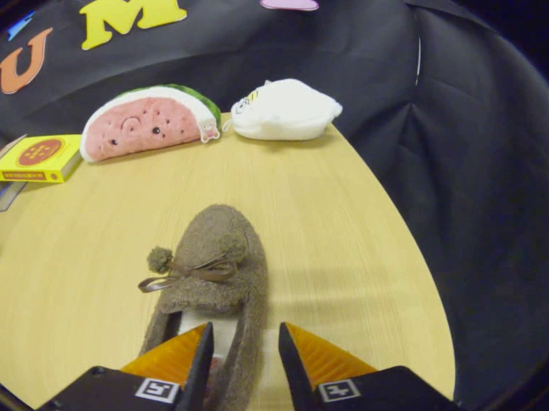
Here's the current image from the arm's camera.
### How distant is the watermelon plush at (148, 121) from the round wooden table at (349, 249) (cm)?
Around 41.5 cm.

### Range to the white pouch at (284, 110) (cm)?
Somewhere near 37.3 cm.

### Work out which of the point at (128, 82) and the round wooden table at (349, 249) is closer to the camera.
The round wooden table at (349, 249) is closer.

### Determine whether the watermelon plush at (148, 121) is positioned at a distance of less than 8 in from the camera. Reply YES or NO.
NO

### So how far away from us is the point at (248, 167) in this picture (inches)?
I'd say 15.5 in.

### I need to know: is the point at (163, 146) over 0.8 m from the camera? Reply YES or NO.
NO

